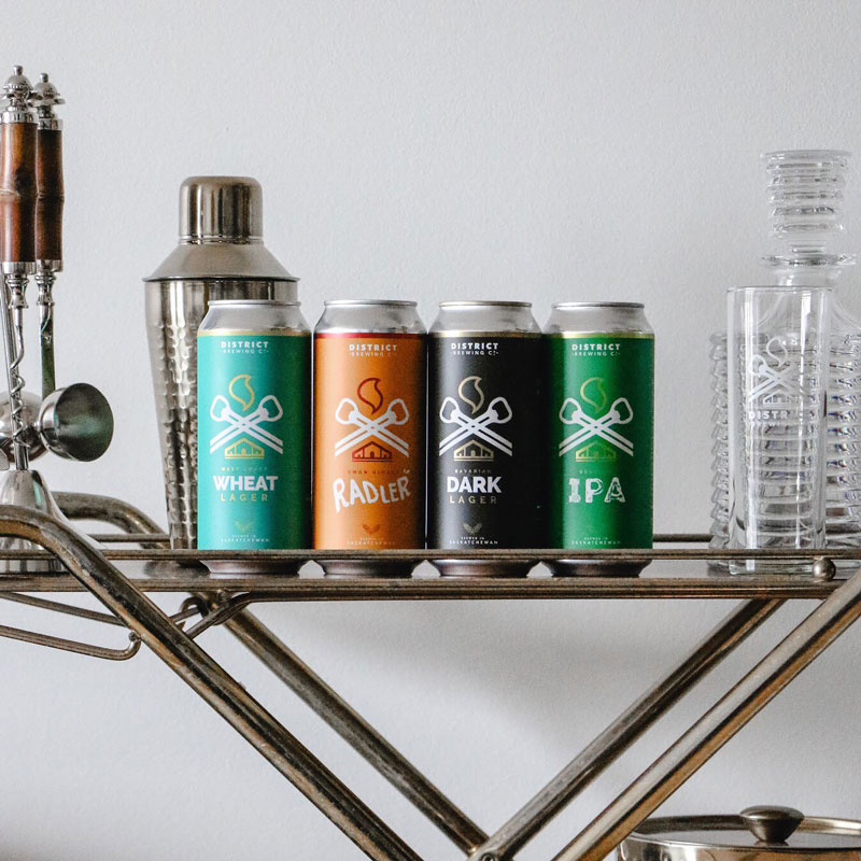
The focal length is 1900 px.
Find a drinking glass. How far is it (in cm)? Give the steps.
Location: (778, 420)
Edge pixels: (774, 570), (780, 286)
Apparent span = √((780 − 774)² + (570 − 286)²) = 284 px
Physical span ≈ 16.6 cm
Distance = focal length × physical span / apparent span = 1900 × 16.6 / 284 = 111.1 cm
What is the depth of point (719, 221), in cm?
138.4
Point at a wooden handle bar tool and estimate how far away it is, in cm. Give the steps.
Location: (48, 219)
Edge pixels: (45, 76), (45, 396)
Apparent span = 396 − 76 = 320 px
Physical span ≈ 19.6 cm
Distance = focal length × physical span / apparent span = 1900 × 19.6 / 320 = 116.4 cm
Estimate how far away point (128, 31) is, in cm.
140.8
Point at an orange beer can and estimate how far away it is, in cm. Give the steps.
Location: (368, 434)
Edge pixels: (368, 574), (370, 302)
Apparent span = √((370 − 368)² + (574 − 302)²) = 272 px
Physical span ≈ 15.5 cm
Distance = focal length × physical span / apparent span = 1900 × 15.5 / 272 = 108.3 cm
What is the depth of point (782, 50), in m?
1.380
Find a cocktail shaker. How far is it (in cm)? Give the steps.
Location: (183, 309)
Edge pixels: (173, 545), (228, 177)
Apparent span = √((228 − 173)² + (545 − 177)²) = 372 px
Physical span ≈ 22.7 cm
Distance = focal length × physical span / apparent span = 1900 × 22.7 / 372 = 115.9 cm
